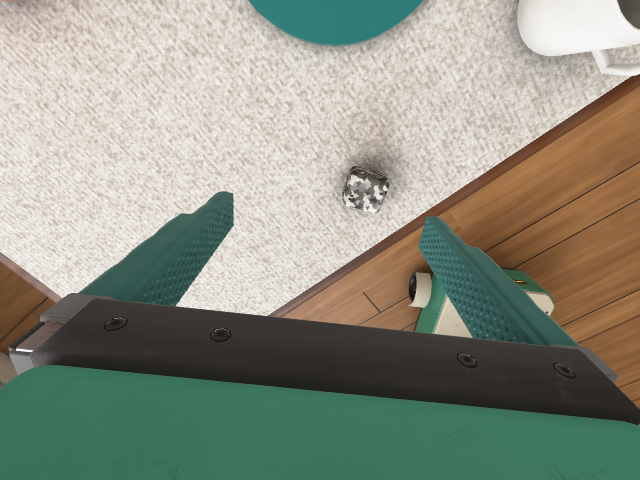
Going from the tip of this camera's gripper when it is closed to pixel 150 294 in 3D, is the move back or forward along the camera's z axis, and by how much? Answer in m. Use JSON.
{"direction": "back", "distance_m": 0.101}

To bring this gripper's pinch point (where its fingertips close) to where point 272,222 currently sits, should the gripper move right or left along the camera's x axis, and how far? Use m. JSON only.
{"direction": "left", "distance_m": 0.055}

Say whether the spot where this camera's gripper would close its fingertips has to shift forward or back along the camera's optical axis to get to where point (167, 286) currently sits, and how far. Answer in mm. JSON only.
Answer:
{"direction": "back", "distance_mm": 90}

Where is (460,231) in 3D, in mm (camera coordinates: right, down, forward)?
(515, -31, 1117)

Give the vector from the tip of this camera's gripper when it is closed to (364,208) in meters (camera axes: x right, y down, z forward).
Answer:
(0.034, -0.015, 0.066)

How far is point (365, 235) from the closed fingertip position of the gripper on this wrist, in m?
0.117

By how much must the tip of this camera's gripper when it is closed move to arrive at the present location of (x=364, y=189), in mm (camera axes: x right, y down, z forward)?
(33, -31, 58)

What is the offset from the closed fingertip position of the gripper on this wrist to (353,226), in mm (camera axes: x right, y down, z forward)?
(28, -1, 105)

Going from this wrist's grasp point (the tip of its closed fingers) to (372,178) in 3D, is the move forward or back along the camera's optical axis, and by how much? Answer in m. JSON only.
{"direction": "forward", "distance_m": 0.055}

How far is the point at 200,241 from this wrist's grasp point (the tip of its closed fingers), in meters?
0.088

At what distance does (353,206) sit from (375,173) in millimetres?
35

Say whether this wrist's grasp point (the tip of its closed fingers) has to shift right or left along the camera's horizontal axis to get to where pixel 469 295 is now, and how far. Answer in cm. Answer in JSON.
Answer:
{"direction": "right", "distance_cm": 6.3}

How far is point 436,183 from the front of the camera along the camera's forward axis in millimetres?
292

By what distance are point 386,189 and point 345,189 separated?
3.6 cm

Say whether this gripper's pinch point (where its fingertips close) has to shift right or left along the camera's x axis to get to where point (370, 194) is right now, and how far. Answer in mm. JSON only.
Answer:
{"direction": "right", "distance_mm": 38}

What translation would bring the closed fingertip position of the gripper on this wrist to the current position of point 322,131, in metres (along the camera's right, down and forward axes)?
(-0.004, -0.085, 0.067)

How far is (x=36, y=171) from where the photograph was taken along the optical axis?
296 mm

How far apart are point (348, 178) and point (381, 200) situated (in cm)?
3.6

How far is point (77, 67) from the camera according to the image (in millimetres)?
257

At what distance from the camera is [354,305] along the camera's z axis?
1266 mm
